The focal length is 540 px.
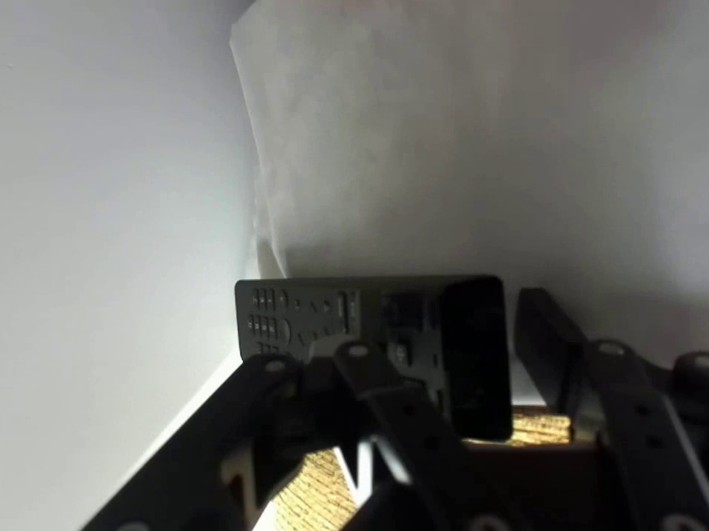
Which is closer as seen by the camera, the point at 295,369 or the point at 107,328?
the point at 295,369

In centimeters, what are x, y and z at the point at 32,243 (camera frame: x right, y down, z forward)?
(-20.1, -1.4, 33.6)

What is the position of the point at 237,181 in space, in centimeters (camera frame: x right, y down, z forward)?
(-8.5, -6.1, 39.1)

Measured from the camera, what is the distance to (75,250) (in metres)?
0.347

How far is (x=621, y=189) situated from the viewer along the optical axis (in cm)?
15.5

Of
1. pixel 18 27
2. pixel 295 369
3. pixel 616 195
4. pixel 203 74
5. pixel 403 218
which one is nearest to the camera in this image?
pixel 295 369

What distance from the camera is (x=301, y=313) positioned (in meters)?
0.218

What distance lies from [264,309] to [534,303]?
0.418 feet

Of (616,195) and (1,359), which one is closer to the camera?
(616,195)

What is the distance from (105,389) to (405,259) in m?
0.246

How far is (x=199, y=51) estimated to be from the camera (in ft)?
1.244

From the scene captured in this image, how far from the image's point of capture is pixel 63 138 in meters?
0.342

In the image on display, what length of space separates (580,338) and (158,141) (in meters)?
0.320

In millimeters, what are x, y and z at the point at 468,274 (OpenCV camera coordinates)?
(35, 3, 167)

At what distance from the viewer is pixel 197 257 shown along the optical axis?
1.235 feet

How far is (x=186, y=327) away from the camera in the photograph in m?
0.369

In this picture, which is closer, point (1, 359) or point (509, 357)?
point (509, 357)

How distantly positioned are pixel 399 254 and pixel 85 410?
0.834 ft

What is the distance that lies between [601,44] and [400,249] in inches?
3.58

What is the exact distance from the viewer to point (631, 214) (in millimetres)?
152

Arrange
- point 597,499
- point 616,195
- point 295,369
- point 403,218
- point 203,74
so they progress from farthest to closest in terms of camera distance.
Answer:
point 203,74 > point 403,218 > point 616,195 > point 295,369 > point 597,499

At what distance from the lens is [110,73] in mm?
352

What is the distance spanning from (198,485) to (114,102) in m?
0.333
